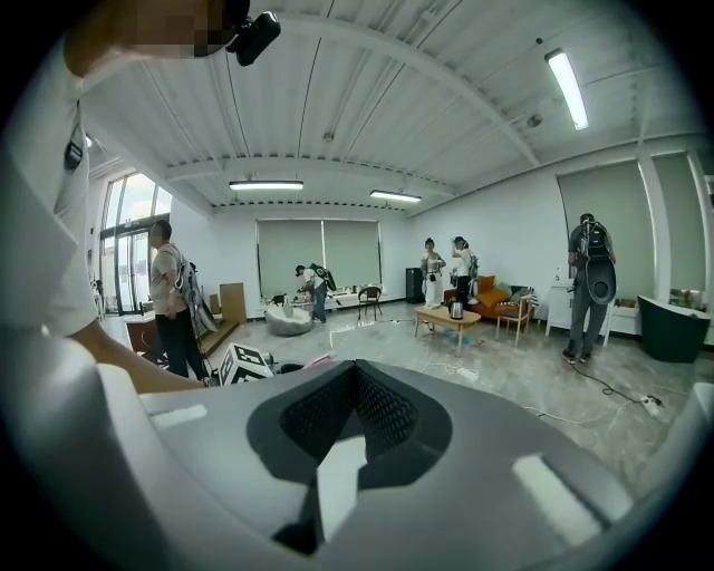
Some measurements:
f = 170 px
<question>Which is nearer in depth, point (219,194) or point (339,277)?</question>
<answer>Point (219,194)</answer>
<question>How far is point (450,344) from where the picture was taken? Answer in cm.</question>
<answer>Roughly 216 cm</answer>
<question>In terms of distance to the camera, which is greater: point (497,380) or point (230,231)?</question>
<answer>Point (230,231)</answer>
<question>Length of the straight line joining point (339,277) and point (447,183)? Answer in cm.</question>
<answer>Roughly 355 cm</answer>
